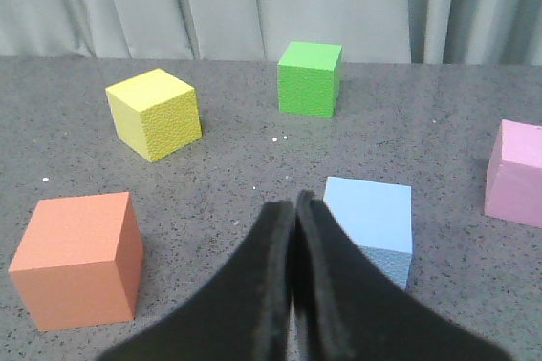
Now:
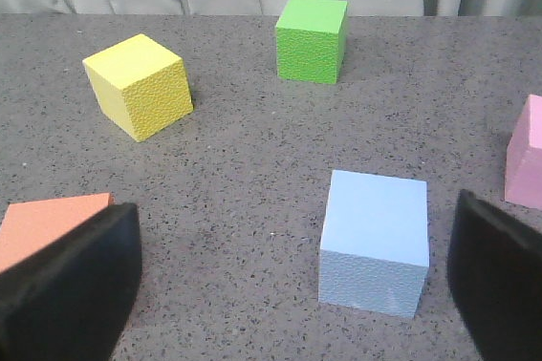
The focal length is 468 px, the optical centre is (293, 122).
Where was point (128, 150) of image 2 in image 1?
[141, 169]
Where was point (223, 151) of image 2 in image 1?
[228, 171]
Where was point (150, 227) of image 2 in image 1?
[160, 233]
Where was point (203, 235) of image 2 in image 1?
[208, 240]
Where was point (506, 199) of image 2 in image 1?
[485, 213]
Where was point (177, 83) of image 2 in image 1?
[189, 110]
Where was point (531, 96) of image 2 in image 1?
[503, 121]
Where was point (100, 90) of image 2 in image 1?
[119, 115]
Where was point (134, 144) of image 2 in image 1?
[147, 164]
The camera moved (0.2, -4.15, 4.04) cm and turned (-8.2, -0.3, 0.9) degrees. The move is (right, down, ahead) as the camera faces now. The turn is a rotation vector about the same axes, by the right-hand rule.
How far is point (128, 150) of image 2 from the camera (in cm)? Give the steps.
Same point in image 1: (141, 169)
Lens distortion: small
Without the rotation = (141, 169) rotated by (8.2, 0.3, -0.9) degrees = (145, 104)
Parallax in y = 104 - 150 = -46 px
Pixels from centre = 104 - 122 = -18 px
Depth = (focal length × move down - pixels from centre × move ahead) / parallax = (468 × (-4.15) - (-18) × 4.04) / (-46) = (-1942.2 - (-72.72)) / (-46) = -1869.48 / (-46) = 40.6 cm
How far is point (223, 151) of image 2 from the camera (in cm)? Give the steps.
Same point in image 1: (228, 171)
Lens distortion: small
Without the rotation = (228, 171) rotated by (8.2, 0.3, -0.9) degrees = (231, 105)
Parallax in y = 105 - 151 = -46 px
Pixels from centre = 105 - 122 = -17 px
Depth = (focal length × move down - pixels from centre × move ahead) / parallax = (468 × (-4.15) - (-17) × 4.04) / (-46) = (-1942.2 - (-68.68)) / (-46) = -1873.52 / (-46) = 40.7 cm
